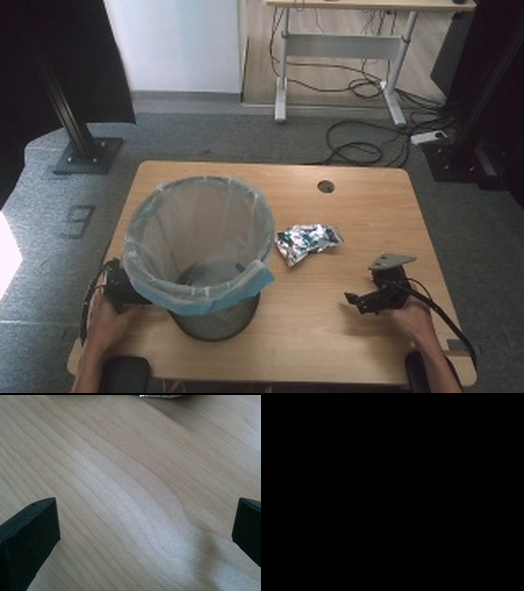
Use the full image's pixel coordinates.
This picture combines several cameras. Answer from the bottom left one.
distance camera pixel x=11, y=493
(Unit: meters) Tell me briefly.
Along the camera's viewing axis, pixel x=11, y=493 is 0.126 m out.
How far is pixel x=250, y=454 from where the picture was taken? (Unit: meters) Tell me briefly.
The distance between the lens and pixel x=250, y=454 is 0.139 m.
Distance from pixel x=79, y=509 to pixel x=230, y=531? (Unit: meters) Tell me briefly.
From pixel x=230, y=531 to pixel x=79, y=509 it is 0.100 m.
What depth would a depth sensor at the camera report for pixel x=100, y=415? (Unit: meters) Tell me briefly.
Pixel x=100, y=415 appears at a camera distance of 0.157 m.
Can you see whether pixel x=201, y=481 or pixel x=239, y=424 is farther from the camera? Tell me briefly.
Between pixel x=201, y=481 and pixel x=239, y=424, the one lying at greater depth is pixel x=239, y=424.
how far is it pixel x=239, y=424 to pixel x=11, y=493
(Unit: meters) Tell me briefly.
Going straight from pixel x=239, y=424 to pixel x=11, y=493 covers 0.191 m.
Is it more than 0.2 m from the camera to pixel x=79, y=509?
No
